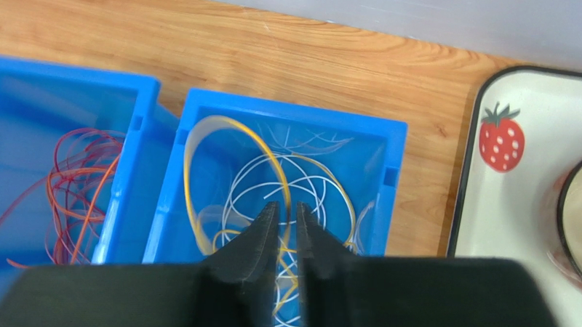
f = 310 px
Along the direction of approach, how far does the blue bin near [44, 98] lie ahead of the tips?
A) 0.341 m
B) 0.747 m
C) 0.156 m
C
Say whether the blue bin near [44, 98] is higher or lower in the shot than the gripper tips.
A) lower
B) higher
B
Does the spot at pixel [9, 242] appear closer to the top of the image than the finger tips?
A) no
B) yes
A
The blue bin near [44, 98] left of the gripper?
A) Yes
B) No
A
